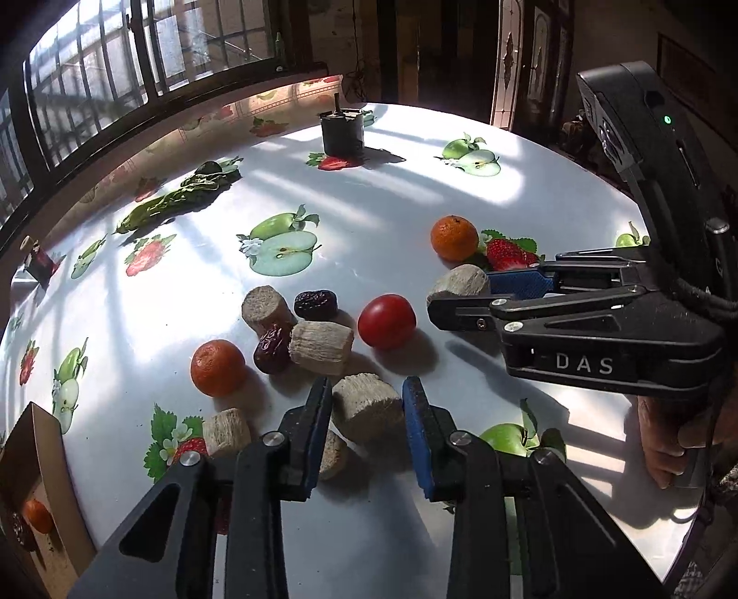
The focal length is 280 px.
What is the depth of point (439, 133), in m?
0.340
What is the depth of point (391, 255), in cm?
20.5
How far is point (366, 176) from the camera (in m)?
0.288
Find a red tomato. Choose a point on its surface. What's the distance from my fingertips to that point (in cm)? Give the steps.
Where the fingertips would meet: at (367, 384), depth ≈ 13.1 cm
Red tomato: at (385, 325), depth ≈ 14.3 cm
Forward = object depth − fingertip depth = 14.3 − 13.1 = 1.2 cm
Right of the fingertips ≈ 0.9 cm
Down from the fingertips ≈ -2.7 cm
Distance = √(forward² + right² + down²) = √(1.2² + 0.9² + (-2.7)²) = 3.1 cm
